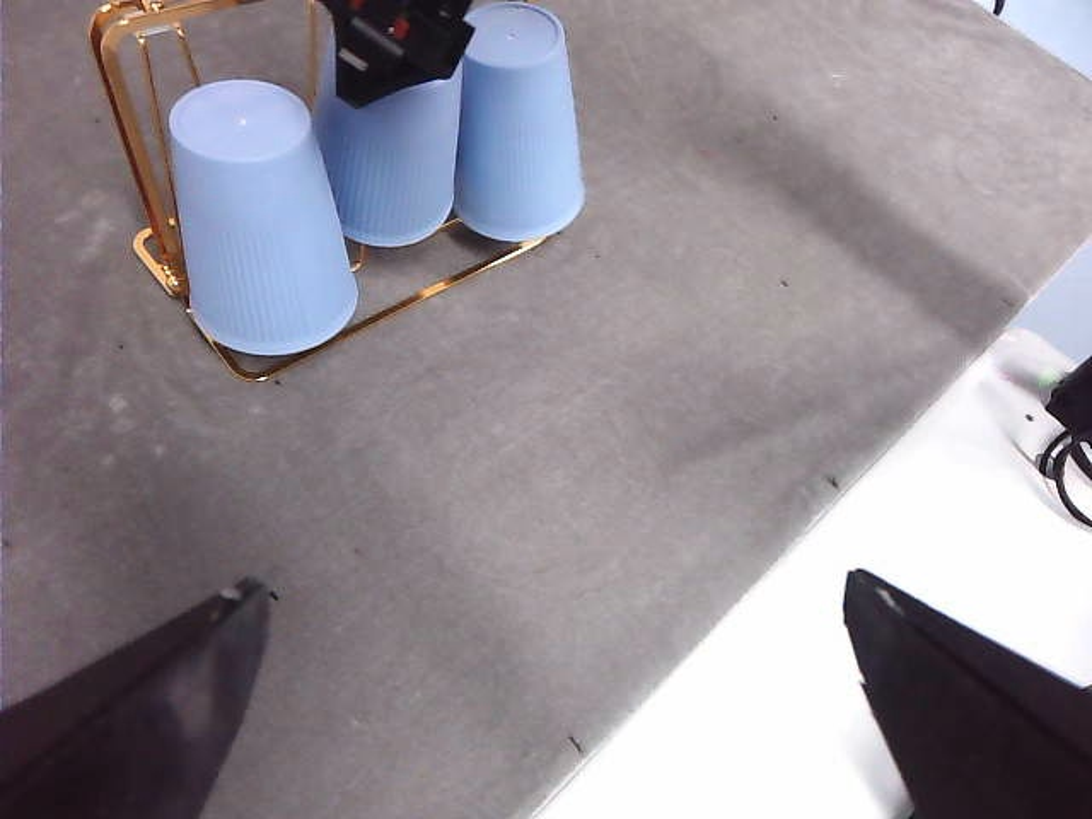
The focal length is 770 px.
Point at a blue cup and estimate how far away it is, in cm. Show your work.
Location: (267, 260)
Endpoints: (215, 82), (289, 353)
Span in pixels = √((289 − 215)² + (353 − 82)²) = 281 px
Physical span ≈ 12.7 cm
Distance = focal length × physical span / span in pixels = 770 × 12.7 / 281 = 34.8 cm
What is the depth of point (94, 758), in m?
0.084
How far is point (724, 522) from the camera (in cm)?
44.3
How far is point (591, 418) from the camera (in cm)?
46.3
